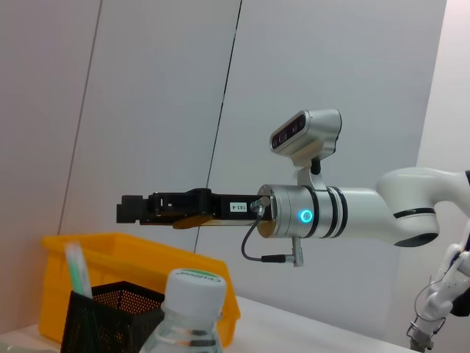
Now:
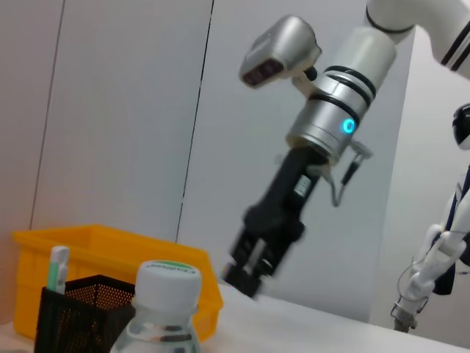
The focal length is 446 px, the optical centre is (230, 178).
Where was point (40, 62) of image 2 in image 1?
[73, 77]
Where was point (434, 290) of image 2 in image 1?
[452, 311]
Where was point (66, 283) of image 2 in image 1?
[92, 288]
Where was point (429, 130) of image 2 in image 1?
[451, 148]
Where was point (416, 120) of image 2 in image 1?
[437, 137]
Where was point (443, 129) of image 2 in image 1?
[464, 148]
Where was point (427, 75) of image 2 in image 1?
[450, 93]
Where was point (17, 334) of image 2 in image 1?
[42, 336]
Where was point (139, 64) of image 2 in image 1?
[166, 79]
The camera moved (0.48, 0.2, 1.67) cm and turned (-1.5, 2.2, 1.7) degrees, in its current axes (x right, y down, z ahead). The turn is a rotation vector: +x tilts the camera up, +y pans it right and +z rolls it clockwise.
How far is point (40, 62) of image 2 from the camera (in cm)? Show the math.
Match in image 1: (73, 77)
Lens distortion: small
With the camera's turn undone = (73, 77) rotated by (1.5, -2.2, -1.7) degrees = (49, 68)
Disparity in x = 49 − 40 = 9 px, too small to triangulate
Depth by eye ≈ 54.6 cm
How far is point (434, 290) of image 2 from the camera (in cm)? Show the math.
Match in image 1: (452, 311)
Lens distortion: small
With the camera's turn undone = (452, 311) rotated by (1.5, -2.2, -1.7) degrees = (433, 290)
Disparity in x = 433 − 434 = -1 px, too small to triangulate
Depth by eye ≈ 183.5 cm
